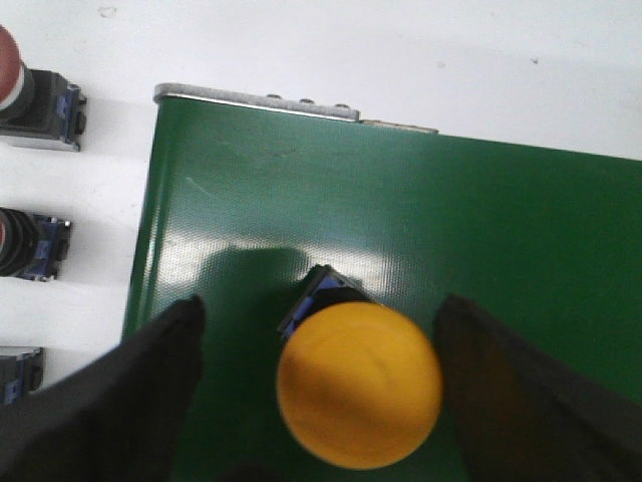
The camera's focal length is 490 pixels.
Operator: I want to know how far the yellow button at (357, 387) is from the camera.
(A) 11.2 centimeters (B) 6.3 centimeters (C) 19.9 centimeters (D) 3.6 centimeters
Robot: (A) 11.2 centimeters
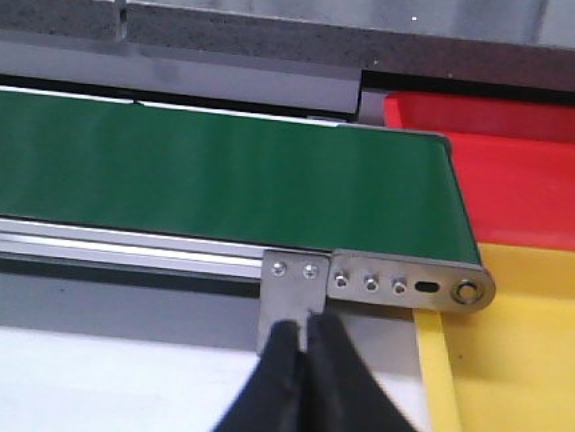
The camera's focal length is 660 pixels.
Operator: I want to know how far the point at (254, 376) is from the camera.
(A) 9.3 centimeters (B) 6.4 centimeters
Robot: (A) 9.3 centimeters
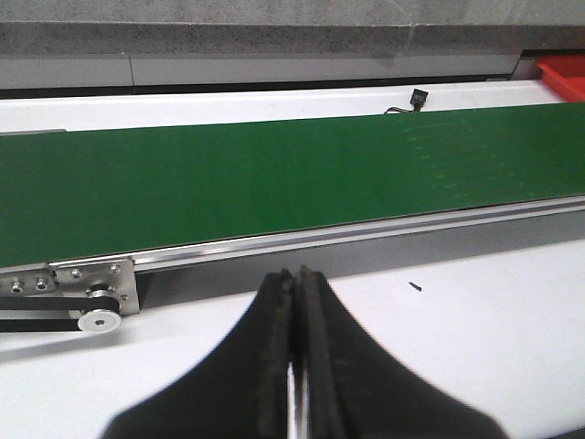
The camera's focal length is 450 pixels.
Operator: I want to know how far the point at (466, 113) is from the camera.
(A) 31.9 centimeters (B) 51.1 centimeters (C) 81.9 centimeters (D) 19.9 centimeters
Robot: (B) 51.1 centimeters
